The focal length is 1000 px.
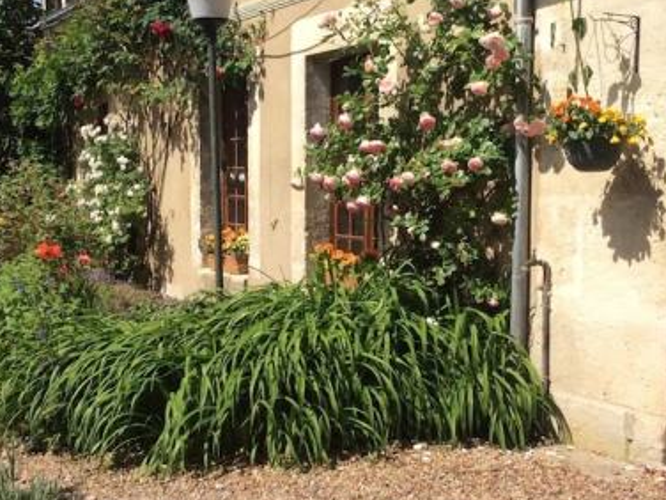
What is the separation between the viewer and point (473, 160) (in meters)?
5.68

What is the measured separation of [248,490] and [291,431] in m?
0.42

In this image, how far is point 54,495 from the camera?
14.2ft

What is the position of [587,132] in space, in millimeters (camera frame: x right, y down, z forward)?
(1278, -592, 4951)

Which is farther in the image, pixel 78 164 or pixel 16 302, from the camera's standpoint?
pixel 78 164

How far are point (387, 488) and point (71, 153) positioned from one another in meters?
9.60

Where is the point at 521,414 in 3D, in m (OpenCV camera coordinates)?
(1.04, 0.90, 5.50)

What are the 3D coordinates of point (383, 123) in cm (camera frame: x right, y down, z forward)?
(33, -82, 646)

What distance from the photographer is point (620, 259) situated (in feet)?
16.9

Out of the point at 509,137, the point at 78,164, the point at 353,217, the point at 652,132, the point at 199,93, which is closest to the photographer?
the point at 652,132

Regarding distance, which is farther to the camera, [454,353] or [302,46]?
[302,46]

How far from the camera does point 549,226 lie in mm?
5632

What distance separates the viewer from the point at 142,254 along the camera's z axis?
11370 millimetres

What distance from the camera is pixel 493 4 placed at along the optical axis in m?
5.96

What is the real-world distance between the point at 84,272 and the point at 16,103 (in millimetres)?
6440

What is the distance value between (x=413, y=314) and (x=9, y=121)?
1005 cm

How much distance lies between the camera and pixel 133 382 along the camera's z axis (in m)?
5.34

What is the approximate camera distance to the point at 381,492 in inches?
184

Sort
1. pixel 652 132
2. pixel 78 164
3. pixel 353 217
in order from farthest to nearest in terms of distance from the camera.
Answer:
pixel 78 164, pixel 353 217, pixel 652 132

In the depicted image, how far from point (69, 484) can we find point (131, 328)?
1205 mm

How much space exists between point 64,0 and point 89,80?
11.7 feet

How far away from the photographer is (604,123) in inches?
193

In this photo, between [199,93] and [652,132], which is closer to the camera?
[652,132]
